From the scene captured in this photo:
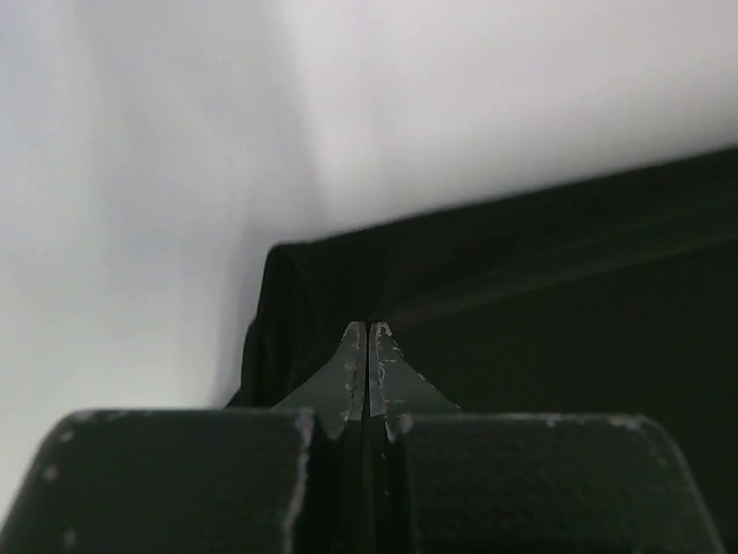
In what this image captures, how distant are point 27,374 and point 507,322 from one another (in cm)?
20.6

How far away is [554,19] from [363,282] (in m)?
0.150

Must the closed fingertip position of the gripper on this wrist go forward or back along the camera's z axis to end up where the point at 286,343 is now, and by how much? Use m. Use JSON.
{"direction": "forward", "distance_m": 0.047}

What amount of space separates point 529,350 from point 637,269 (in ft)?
0.234

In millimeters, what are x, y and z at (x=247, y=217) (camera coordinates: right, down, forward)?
(-51, -26, 184)

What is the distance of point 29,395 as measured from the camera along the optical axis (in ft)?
0.569

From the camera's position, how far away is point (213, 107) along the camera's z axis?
0.172 meters

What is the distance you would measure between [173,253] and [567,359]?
0.193 metres

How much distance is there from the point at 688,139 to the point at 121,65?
27.6 centimetres

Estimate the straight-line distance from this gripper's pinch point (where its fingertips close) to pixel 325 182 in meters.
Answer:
0.074

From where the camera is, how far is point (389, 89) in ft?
0.626

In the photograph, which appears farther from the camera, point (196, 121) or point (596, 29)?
point (596, 29)

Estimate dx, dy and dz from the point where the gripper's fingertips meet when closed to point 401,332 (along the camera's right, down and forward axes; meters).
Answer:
(0.015, 0.006, 0.059)

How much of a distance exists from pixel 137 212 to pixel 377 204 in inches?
3.81

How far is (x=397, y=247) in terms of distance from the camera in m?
0.202

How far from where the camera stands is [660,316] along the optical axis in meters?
0.238

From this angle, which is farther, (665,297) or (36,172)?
(665,297)

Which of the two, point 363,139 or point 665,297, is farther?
point 665,297

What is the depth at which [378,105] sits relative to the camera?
0.191 meters

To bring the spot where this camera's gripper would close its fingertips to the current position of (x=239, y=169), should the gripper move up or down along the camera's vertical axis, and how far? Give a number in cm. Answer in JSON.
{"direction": "up", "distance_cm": 6.2}

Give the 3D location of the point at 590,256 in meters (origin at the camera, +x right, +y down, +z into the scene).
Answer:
(0.109, -0.012, 0.224)

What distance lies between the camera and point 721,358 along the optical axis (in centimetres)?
25.3

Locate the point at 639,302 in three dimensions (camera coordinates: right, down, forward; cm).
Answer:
(13.9, 1.2, 23.4)

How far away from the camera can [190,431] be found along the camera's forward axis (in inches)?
1.32

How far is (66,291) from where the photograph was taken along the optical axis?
17.0 centimetres
